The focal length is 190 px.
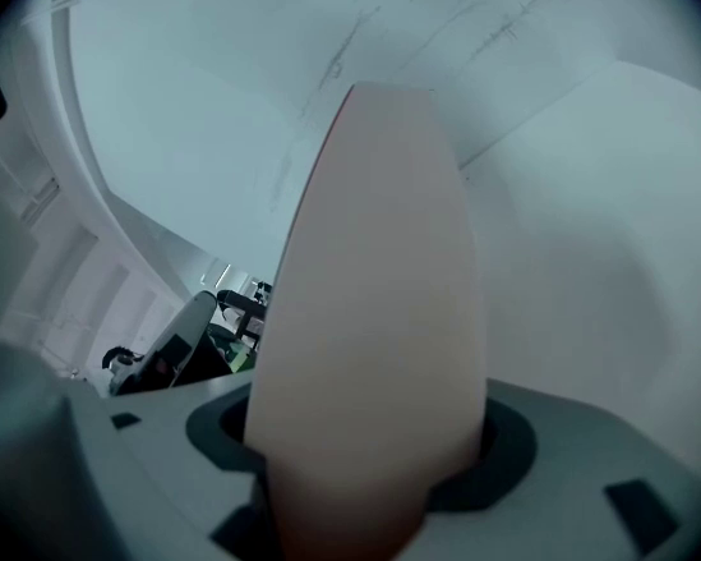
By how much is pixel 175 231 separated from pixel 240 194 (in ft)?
2.19

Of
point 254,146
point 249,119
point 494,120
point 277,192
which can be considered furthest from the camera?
point 277,192

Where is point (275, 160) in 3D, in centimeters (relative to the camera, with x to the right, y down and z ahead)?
(-17.8, -28.1, 39.0)

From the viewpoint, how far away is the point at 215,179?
18.48 inches

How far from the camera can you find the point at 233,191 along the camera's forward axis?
0.50 m

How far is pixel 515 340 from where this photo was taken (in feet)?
0.62

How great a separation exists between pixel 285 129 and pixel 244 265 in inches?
29.77

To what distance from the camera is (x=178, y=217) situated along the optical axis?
68.5 centimetres

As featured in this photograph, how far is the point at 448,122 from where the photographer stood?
0.25 metres

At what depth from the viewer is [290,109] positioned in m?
0.28

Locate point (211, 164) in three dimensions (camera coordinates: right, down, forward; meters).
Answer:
(-0.393, -0.324, 0.421)

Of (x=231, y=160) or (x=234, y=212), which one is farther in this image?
(x=234, y=212)

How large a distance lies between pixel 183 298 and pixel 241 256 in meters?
2.97

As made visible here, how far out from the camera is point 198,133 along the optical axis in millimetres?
340

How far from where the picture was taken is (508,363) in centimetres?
18.8

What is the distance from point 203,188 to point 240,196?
0.515ft

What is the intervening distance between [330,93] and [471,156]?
0.28 metres

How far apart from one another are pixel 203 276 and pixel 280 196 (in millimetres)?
4852

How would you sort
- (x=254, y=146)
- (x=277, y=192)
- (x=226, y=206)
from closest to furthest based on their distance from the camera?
(x=254, y=146)
(x=277, y=192)
(x=226, y=206)

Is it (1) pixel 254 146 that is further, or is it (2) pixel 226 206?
(2) pixel 226 206

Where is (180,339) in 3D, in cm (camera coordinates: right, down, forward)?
(-13.9, 5.0, 12.6)

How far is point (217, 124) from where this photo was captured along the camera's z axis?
0.32 m

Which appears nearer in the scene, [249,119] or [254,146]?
[249,119]
